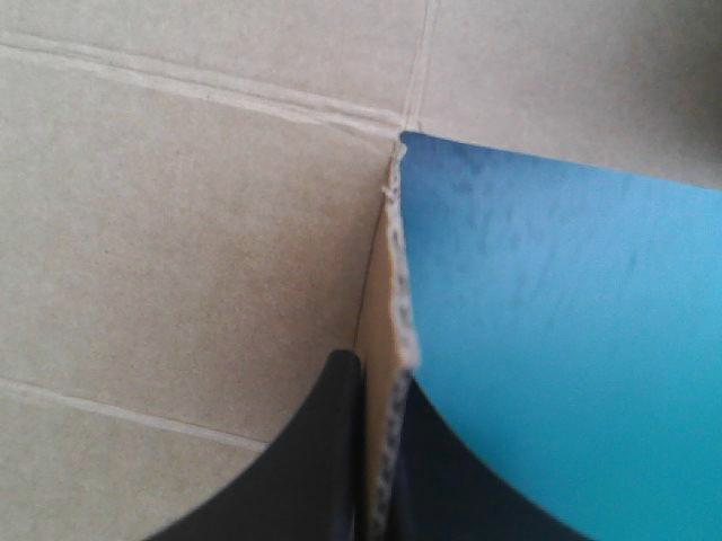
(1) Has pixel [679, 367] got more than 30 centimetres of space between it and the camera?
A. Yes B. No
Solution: B.
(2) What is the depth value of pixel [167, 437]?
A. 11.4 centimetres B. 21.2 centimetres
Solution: B.
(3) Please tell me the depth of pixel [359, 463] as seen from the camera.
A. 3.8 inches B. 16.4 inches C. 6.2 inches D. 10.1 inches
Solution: A.
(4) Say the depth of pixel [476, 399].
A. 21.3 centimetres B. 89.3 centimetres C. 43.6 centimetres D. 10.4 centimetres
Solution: A.
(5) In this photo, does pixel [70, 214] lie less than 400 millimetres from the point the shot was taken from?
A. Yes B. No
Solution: A.
